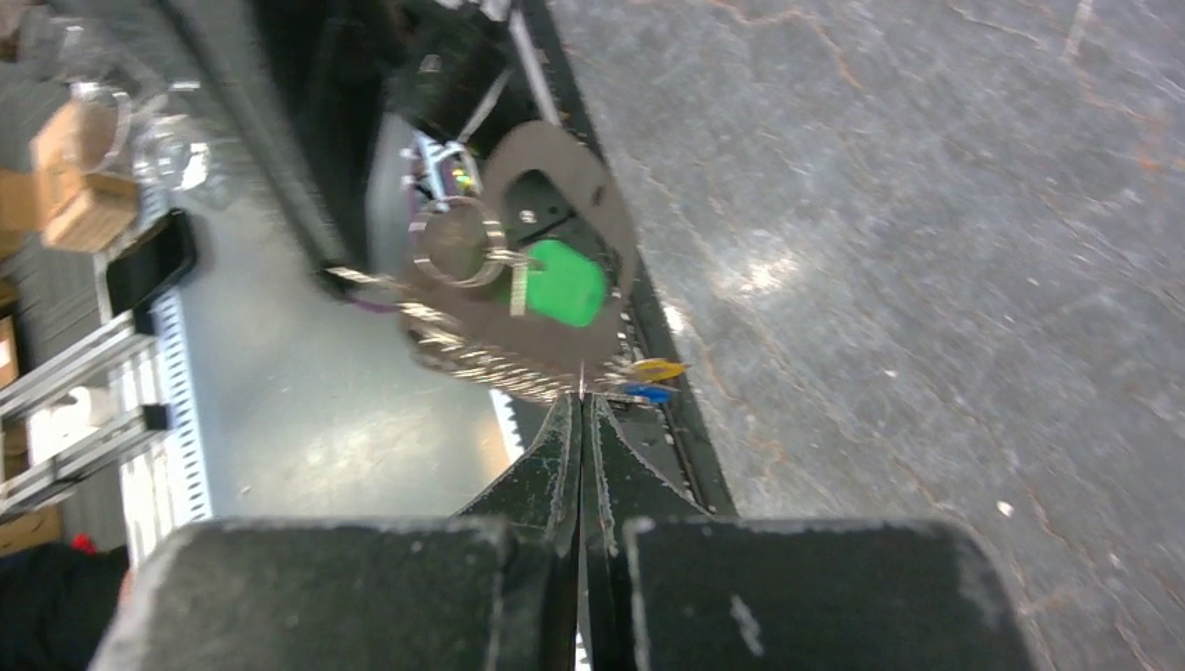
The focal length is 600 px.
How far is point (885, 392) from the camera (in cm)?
38.3
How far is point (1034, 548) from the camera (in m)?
0.343
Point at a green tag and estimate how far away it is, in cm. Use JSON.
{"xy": [565, 285], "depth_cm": 18.3}
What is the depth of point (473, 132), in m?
0.444
